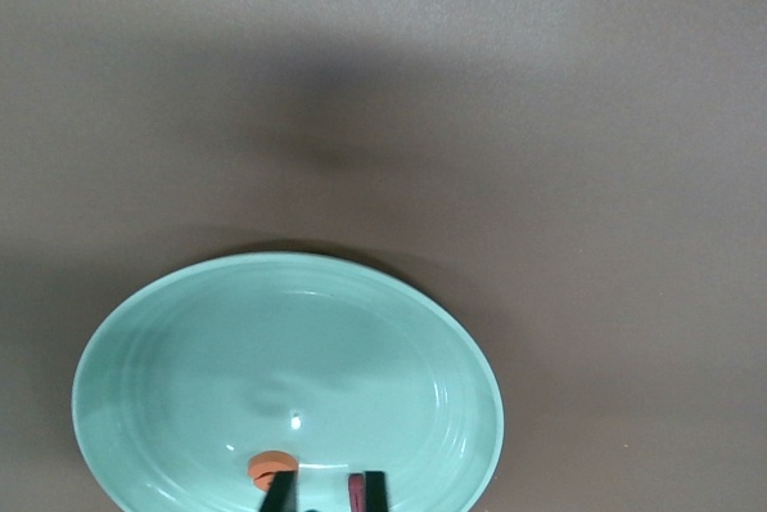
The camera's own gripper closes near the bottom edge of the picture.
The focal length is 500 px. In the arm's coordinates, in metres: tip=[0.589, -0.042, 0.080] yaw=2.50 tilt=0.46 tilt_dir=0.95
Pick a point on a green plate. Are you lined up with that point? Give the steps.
Green plate: at (330, 359)
Where the gripper would land: (335, 359)
Gap right in the picture ≈ -0.002 m
Gap up in the picture ≈ 0.000 m
Picture right, in the arm's axes = (cos(yaw), sin(yaw)) = (cos(2.50), sin(2.50)) = (-0.801, 0.598)
Picture up, in the arm's axes = (-sin(yaw), cos(yaw)) = (-0.598, -0.801)
Move = gap right * picture right + gap up * picture up = -0.002 * (-0.801, 0.598) + 0.000 * (-0.598, -0.801) = (0.002, -0.001) m
Target = tip + move = (0.589, -0.042) + (0.002, -0.001) = (0.591, -0.043) m
Length of the move = sqrt(0.002^2 + (-0.001)^2) = 0.002 m
Lined up (within 0.02 m)? 0.002 < 0.02, so yes
